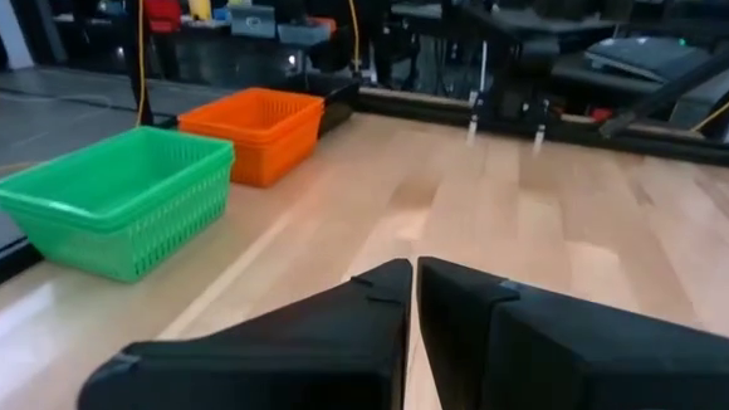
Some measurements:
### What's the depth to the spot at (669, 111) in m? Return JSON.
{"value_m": 0.800}

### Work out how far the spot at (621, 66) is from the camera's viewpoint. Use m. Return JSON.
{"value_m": 0.822}

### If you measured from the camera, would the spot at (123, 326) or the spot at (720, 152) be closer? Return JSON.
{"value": "spot at (123, 326)"}

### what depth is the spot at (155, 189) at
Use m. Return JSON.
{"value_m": 0.319}

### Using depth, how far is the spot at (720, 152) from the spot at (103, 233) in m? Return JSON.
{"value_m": 0.816}

